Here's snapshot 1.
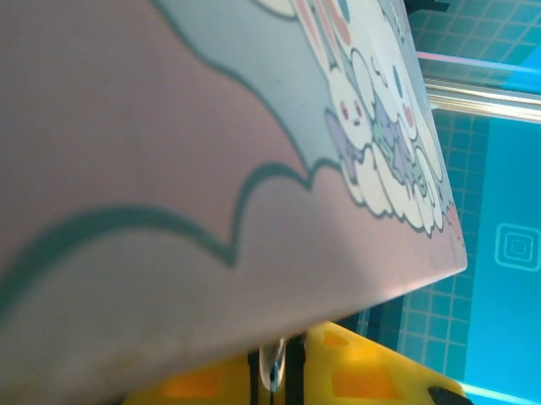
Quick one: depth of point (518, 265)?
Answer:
25.7 inches
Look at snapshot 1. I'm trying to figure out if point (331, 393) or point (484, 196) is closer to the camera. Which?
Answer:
point (331, 393)
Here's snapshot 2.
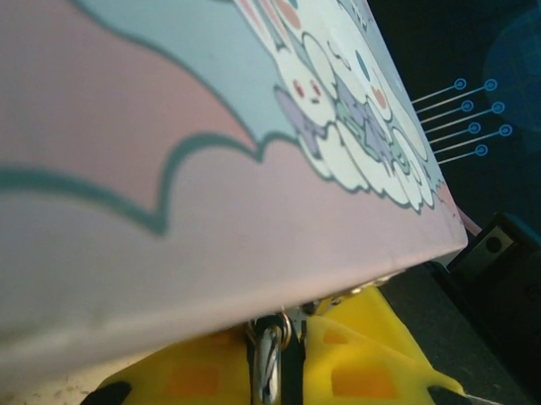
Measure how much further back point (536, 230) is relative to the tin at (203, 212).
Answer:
20.8 inches
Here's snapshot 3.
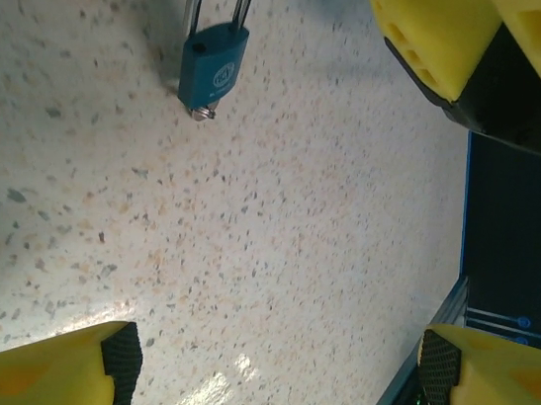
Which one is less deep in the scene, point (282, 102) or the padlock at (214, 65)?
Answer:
the padlock at (214, 65)
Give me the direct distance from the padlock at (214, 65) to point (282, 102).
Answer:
3.0 inches
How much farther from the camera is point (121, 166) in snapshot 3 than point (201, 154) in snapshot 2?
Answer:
3.3 inches
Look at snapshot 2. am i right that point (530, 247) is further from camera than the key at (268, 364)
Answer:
yes
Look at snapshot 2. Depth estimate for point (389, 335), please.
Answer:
4.0 inches
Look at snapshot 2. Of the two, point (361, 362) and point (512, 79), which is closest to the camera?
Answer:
point (361, 362)
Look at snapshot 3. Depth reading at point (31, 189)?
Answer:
4.4 inches
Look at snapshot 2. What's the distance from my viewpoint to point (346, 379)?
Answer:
2.7 inches
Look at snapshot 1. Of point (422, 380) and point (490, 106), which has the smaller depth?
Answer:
point (422, 380)
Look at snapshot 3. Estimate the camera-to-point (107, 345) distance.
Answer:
3.1 inches
